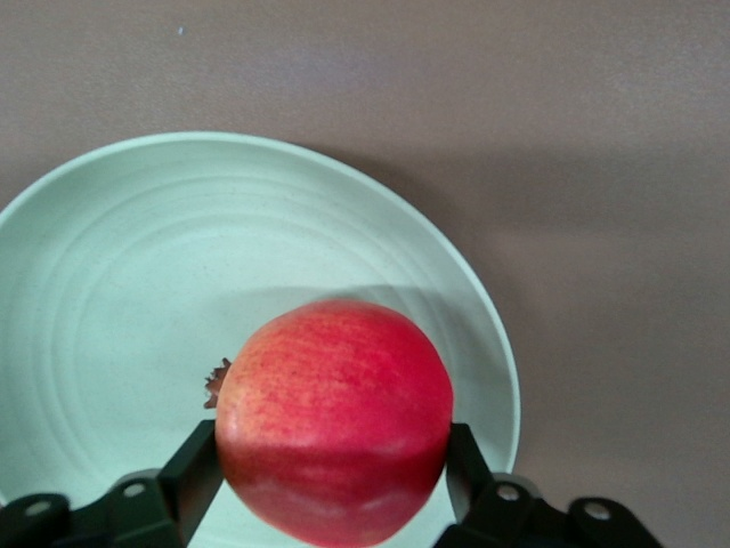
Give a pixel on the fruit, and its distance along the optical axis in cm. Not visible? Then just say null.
<335, 401>, 12 cm
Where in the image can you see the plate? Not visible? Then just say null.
<126, 285>
